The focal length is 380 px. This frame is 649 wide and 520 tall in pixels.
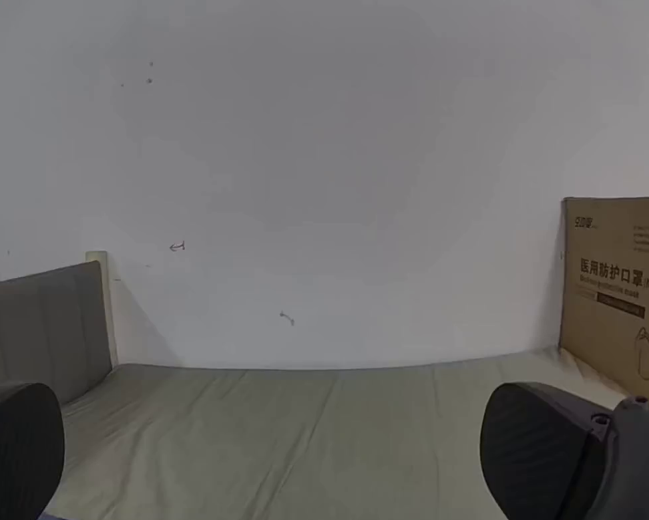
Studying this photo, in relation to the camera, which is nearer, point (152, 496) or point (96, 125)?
point (152, 496)

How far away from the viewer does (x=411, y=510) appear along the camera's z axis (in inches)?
21.26

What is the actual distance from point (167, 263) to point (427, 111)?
938mm

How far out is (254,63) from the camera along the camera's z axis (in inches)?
41.13

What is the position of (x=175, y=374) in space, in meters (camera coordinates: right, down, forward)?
(-0.447, 0.366, 1.086)

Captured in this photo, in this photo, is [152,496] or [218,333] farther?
[218,333]

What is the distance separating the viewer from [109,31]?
1004 mm

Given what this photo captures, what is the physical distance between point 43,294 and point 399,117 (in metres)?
1.114

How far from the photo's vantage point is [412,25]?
1.042 m

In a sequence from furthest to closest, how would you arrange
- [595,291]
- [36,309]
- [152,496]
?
1. [595,291]
2. [36,309]
3. [152,496]

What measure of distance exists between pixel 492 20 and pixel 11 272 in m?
1.971

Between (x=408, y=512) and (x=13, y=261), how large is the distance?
1469 millimetres

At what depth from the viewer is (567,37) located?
104.5 centimetres

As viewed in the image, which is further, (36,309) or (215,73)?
(215,73)

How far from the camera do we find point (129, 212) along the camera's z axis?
1.096 m

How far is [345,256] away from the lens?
113.0 cm

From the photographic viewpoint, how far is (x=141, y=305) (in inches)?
44.75

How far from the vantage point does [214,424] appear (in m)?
0.819

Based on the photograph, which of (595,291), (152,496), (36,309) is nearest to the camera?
(152,496)

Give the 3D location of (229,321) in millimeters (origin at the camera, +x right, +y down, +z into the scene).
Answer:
(-290, 194, 1146)

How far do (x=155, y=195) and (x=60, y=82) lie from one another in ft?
1.940

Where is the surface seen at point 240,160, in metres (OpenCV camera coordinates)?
(-0.250, -0.297, 1.084)

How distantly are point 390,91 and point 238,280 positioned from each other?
742mm
